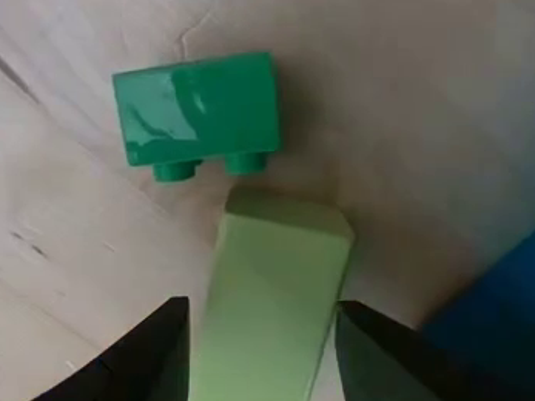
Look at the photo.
Operator: In the robot's view, is the dark green brick @ [193, 111] narrower than 3.2 cm?
Robot: yep
Operator: If the robot picked up the dark green brick @ [193, 111] and carried it over to the light green block @ [270, 316], would it move up or down in the image?
Robot: down
